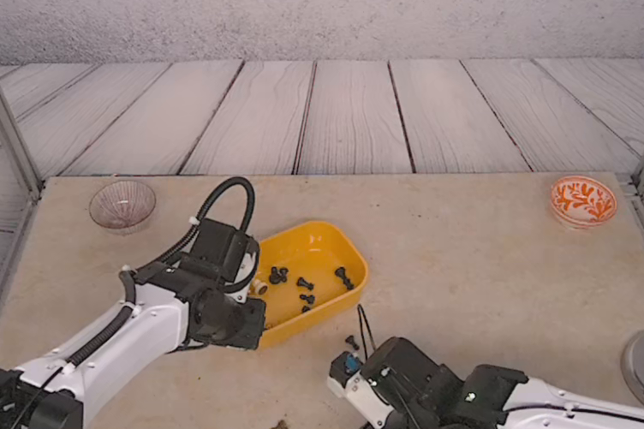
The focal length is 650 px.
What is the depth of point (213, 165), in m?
1.25
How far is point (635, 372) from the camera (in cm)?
95.5
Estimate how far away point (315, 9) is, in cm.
101.3
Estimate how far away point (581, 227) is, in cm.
111.8
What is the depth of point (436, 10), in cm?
101.4
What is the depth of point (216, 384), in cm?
96.3
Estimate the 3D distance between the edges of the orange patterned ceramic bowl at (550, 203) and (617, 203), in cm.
11.3
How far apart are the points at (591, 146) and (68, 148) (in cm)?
98.8
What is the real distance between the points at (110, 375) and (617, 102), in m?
1.01
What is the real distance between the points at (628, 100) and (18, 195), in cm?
114.2
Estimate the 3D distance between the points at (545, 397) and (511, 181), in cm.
73.4
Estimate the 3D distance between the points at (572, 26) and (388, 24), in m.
0.29
